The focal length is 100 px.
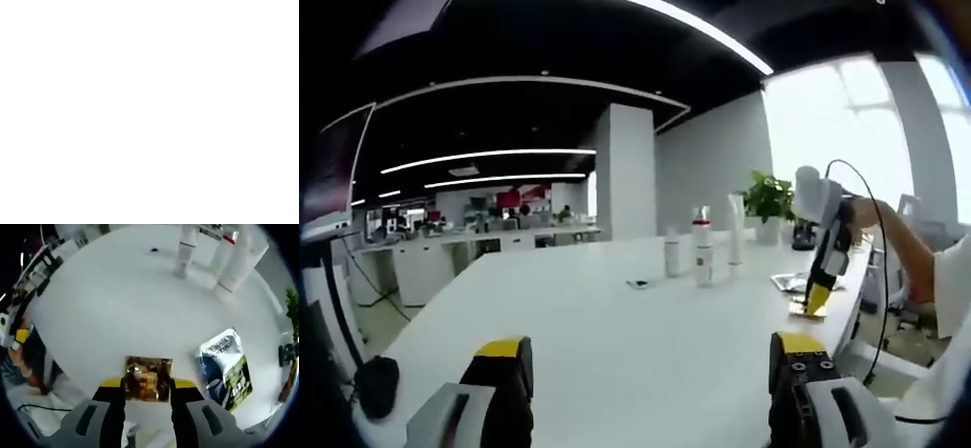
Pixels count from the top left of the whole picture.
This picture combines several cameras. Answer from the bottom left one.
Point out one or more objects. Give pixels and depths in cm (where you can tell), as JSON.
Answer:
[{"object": "white tube", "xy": [233, 266]}, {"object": "gold sachet", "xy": [147, 378], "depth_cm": 12.4}, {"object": "desk", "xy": [103, 317], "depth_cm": 15.8}, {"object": "small white bottle", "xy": [185, 250]}]

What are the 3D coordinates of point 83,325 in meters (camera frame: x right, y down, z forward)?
(-0.120, -0.018, 0.155)

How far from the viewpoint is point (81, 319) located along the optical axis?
159 millimetres

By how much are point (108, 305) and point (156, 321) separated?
0.304ft

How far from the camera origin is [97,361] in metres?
0.137

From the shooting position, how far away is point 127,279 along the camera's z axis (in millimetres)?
184

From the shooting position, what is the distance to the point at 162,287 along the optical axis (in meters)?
0.175

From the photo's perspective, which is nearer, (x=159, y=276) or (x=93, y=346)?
(x=93, y=346)

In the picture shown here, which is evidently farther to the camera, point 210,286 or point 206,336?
point 210,286

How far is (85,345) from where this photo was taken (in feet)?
0.474

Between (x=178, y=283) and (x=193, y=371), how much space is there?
168mm

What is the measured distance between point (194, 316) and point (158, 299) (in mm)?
69

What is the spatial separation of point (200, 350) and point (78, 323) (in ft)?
0.727

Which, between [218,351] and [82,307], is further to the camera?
[82,307]

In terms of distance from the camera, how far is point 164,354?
14.0cm

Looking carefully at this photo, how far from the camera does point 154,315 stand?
0.158m

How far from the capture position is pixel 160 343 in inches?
5.70

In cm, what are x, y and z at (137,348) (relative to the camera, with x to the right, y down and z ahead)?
(-1.7, 1.9, 14.3)
